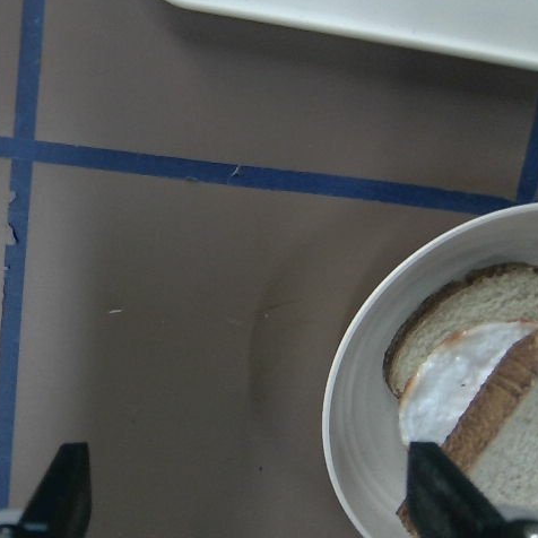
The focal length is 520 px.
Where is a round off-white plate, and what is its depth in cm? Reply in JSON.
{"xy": [353, 425], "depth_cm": 25.7}
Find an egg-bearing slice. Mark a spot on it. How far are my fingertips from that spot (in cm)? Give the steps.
Where the fingertips would meet: at (243, 456), depth: about 16.0 cm
Egg-bearing slice: at (456, 374), depth: about 24.4 cm
Ahead = object depth - fingertip depth = 24.4 - 16.0 = 8.4 cm
Right of the fingertips: about 10.5 cm
Down from the fingertips: about -0.8 cm
Distance = sqrt(ahead^2 + right^2 + down^2) = sqrt(8.4^2 + 10.5^2 + (-0.8)^2) = 13.5 cm
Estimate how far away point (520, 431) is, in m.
0.219
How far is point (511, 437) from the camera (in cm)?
21.9
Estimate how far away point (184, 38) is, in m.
0.236
